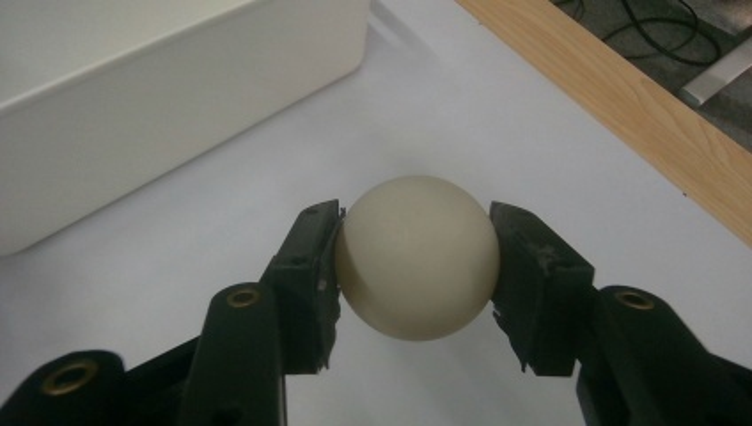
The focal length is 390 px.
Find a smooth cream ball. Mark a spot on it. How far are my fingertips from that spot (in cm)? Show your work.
Where the fingertips would meet: pixel (405, 234), depth ≈ 11.2 cm
Smooth cream ball: pixel (415, 261), depth ≈ 8.3 cm
Forward = object depth - fingertip depth = 8.3 - 11.2 = -2.9 cm
Right of the fingertips ≈ 0.0 cm
Down from the fingertips ≈ 0.4 cm
Total distance = sqrt(forward^2 + right^2 + down^2) = sqrt((-2.9)^2 + 0.0^2 + 0.4^2) = 2.9 cm
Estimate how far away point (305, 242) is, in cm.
8.3
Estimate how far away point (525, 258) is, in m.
0.078
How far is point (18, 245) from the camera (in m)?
0.213
